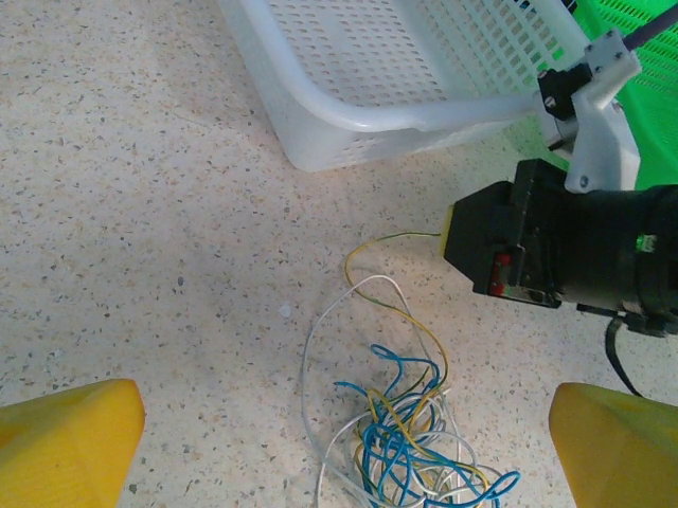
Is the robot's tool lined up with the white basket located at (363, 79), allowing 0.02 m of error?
Nope.

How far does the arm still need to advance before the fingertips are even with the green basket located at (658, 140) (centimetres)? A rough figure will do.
25

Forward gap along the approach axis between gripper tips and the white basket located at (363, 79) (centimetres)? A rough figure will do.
31

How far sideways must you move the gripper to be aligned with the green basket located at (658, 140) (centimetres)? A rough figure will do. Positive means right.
24

